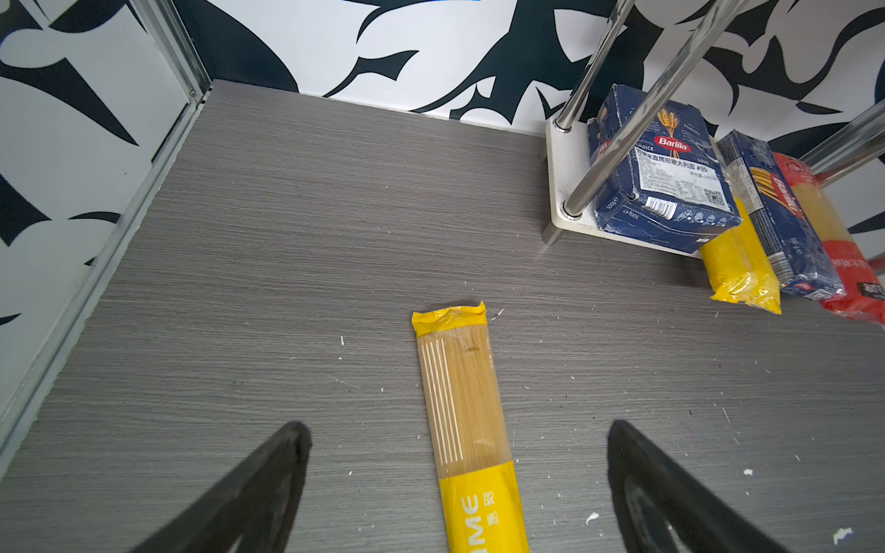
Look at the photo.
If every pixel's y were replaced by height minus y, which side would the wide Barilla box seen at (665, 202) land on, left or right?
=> right
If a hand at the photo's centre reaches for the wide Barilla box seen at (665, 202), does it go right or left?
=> right
